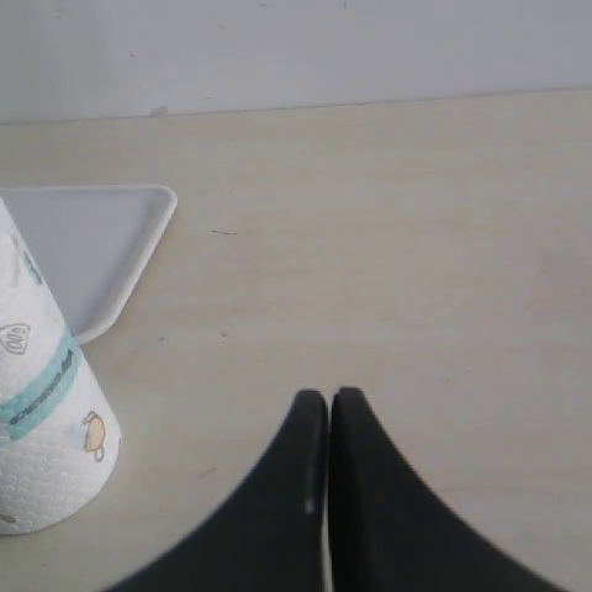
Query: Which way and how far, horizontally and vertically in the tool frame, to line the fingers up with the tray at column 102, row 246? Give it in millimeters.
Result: Left by 171 millimeters / down by 73 millimeters
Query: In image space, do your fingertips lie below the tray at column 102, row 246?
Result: Yes
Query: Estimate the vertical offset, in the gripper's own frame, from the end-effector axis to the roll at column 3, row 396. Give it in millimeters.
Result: Down by 59 millimeters
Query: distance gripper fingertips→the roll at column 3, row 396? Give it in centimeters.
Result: Roughly 17.8 centimeters
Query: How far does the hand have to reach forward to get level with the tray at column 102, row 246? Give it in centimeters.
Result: Roughly 34.1 centimeters
